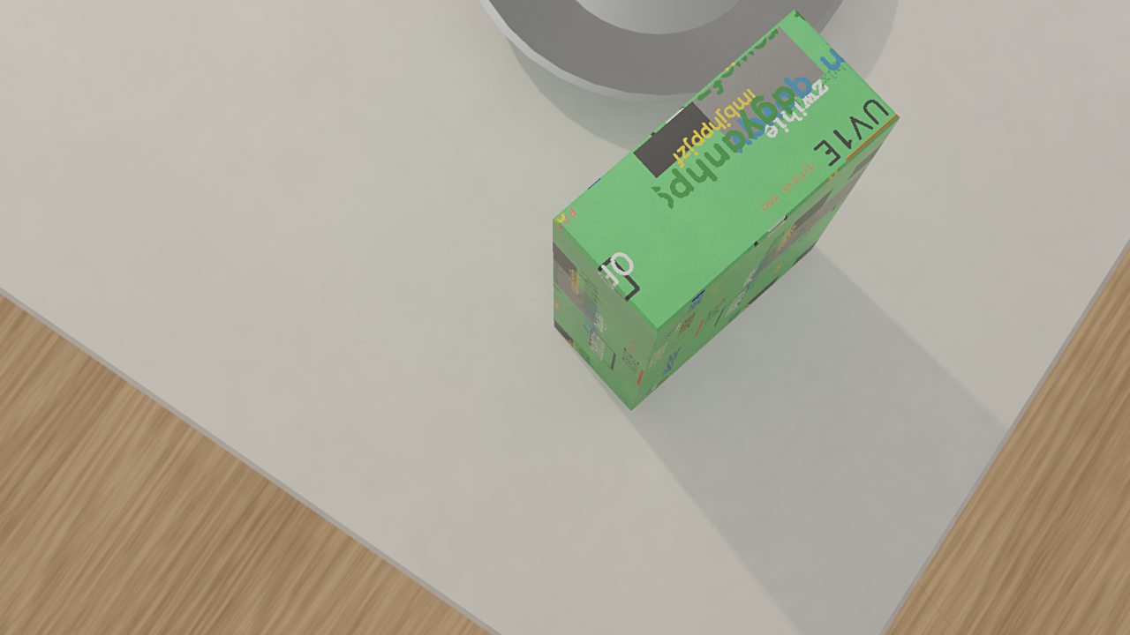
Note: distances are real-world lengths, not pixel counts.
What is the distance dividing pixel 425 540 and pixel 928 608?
26.87 inches

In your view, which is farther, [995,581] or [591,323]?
[995,581]

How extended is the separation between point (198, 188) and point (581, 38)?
151mm

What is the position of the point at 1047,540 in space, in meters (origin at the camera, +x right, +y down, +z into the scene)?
(0.344, 0.159, 1.197)

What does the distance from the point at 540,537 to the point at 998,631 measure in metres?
0.687

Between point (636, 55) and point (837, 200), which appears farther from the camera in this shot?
point (636, 55)

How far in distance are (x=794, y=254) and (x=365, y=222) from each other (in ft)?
0.517

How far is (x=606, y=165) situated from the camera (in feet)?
2.024

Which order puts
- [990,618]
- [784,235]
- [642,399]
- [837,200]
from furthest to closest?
[990,618]
[642,399]
[837,200]
[784,235]

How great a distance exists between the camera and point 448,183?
2.020 ft

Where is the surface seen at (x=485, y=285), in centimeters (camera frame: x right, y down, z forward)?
(-2.9, -1.2, 60.9)

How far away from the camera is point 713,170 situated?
0.449 metres

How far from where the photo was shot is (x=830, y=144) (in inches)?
17.74

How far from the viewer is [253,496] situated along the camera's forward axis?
1.201m

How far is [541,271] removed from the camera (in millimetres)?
610

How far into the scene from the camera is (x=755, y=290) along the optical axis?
1.871 ft

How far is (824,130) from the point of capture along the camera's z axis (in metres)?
0.451
